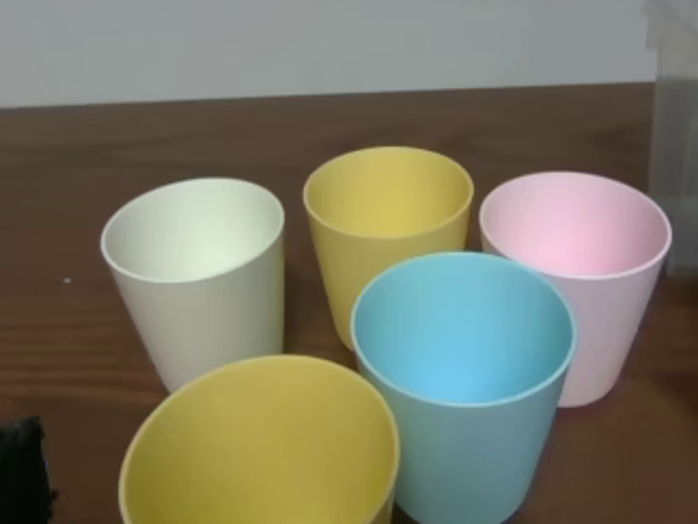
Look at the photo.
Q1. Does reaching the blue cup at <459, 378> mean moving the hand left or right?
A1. right

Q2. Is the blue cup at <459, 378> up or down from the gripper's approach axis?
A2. down

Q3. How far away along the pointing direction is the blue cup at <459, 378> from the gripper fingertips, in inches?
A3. 6.2 inches

